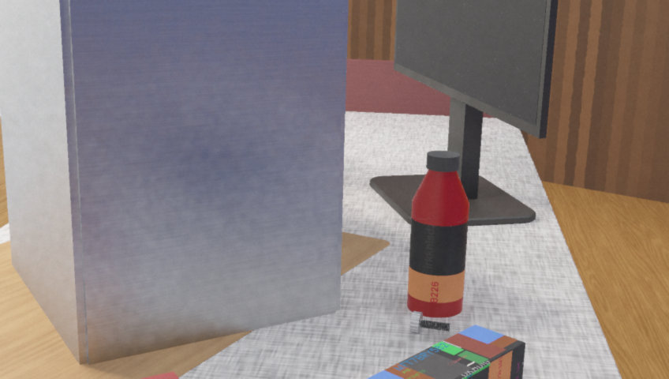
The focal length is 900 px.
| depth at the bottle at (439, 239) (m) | 0.804 |
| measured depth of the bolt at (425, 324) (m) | 0.783 |
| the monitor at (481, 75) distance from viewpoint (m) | 1.060 |
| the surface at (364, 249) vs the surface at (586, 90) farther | surface at (586, 90) |
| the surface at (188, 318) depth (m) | 0.752 |
